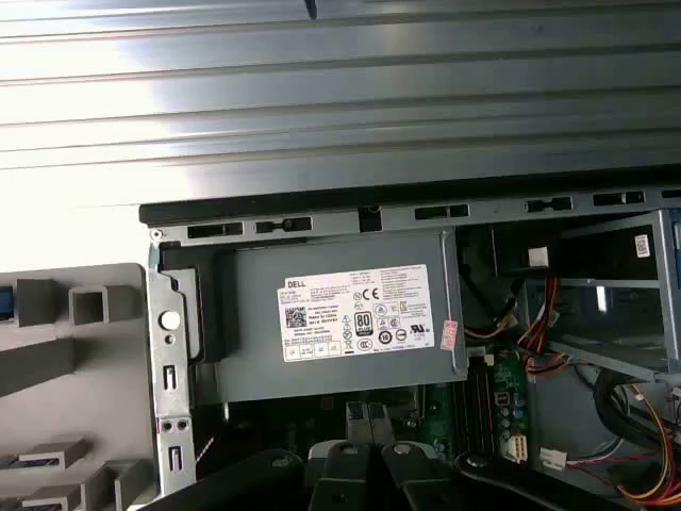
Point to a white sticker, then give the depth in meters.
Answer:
[360, 314], 0.216 meters

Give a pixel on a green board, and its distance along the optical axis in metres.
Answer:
(502, 398), 0.349 metres

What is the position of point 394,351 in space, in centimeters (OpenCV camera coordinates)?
(2.7, 4.6, 21.5)

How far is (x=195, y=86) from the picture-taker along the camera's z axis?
37.8 centimetres

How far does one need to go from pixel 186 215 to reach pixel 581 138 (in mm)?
361

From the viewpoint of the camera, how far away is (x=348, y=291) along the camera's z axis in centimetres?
21.6

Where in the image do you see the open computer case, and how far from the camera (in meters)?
[320, 214], 0.207 meters

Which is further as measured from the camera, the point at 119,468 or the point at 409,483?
the point at 119,468

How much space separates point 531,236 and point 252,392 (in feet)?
0.55

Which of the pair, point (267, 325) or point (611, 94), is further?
point (611, 94)

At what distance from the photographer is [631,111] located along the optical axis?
38.9 centimetres

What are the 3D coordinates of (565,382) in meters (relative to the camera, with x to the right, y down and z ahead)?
(0.199, 0.108, 0.370)

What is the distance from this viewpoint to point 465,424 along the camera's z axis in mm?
350

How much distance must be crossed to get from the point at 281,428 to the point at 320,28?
1.166 ft

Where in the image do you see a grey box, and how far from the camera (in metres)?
(255, 341), 0.214 metres

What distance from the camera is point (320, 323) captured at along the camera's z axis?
215 millimetres

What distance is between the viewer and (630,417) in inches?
12.77

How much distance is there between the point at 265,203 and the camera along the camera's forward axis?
0.676 feet

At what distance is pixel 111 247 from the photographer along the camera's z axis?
37.1 cm

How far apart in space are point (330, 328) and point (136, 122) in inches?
11.33

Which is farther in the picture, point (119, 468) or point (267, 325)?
point (119, 468)
